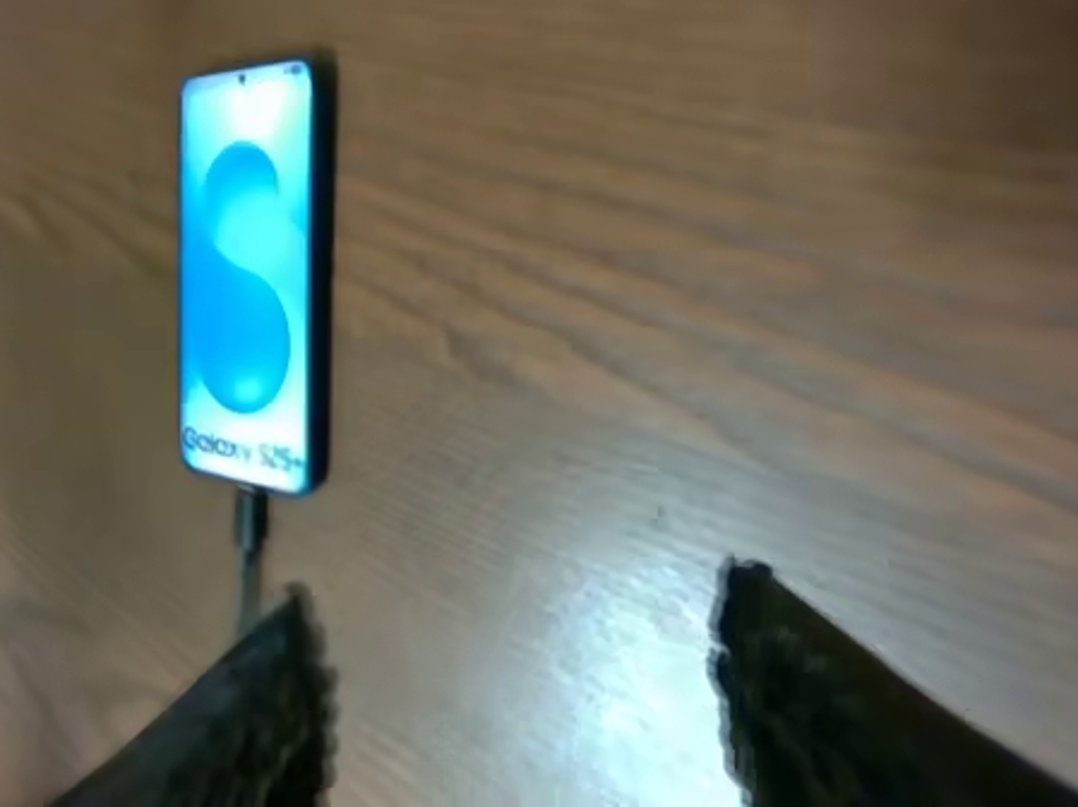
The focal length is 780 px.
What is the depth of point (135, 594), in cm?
35.9
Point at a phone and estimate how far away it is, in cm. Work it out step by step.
Position in the image: (255, 109)
Edge pixels: (258, 63), (258, 486)
Apparent size = 486 - 63 = 423 px
True size ~ 15.6 cm
Depth = focal length * true size / apparent size = 780 * 15.6 / 423 = 28.8 cm
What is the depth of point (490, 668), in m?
0.26
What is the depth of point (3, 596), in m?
0.42
